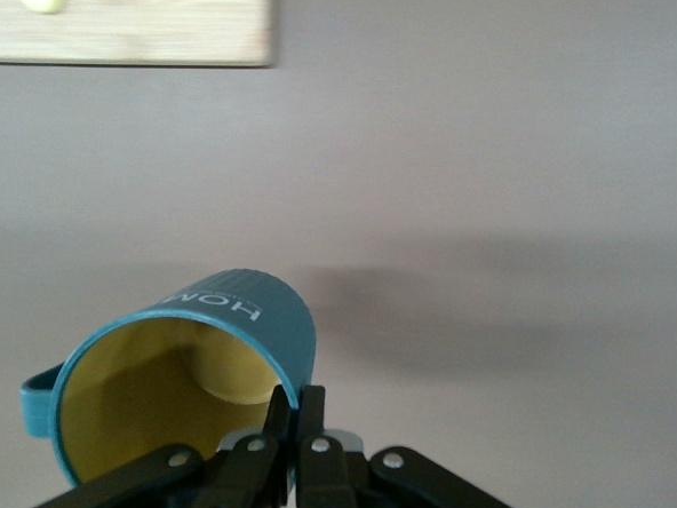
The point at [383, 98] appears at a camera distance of 324 mm.
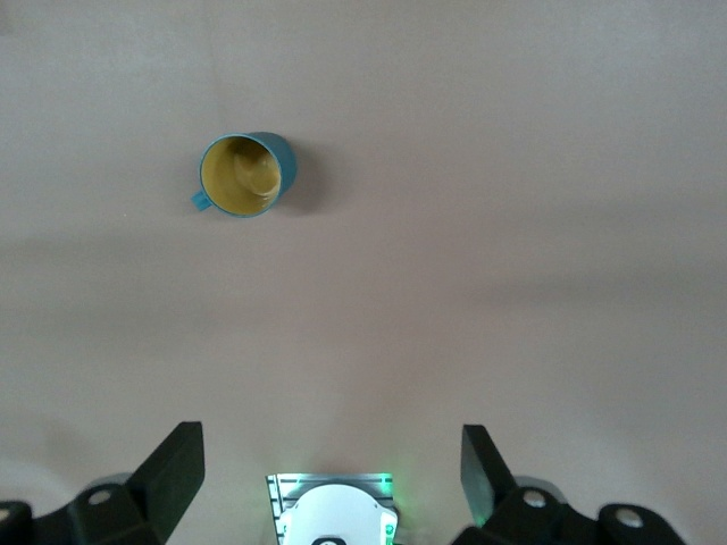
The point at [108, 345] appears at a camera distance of 607 mm.
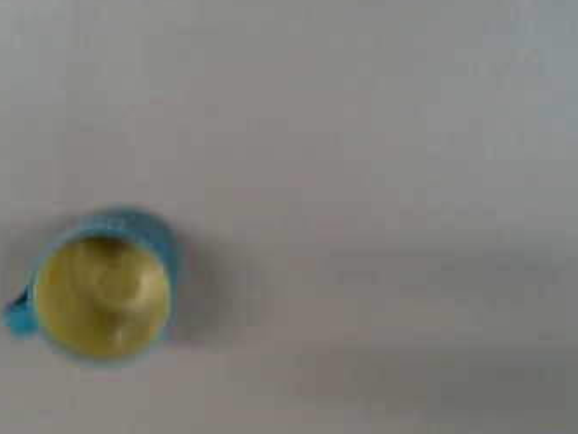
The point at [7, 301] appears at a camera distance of 456 mm.
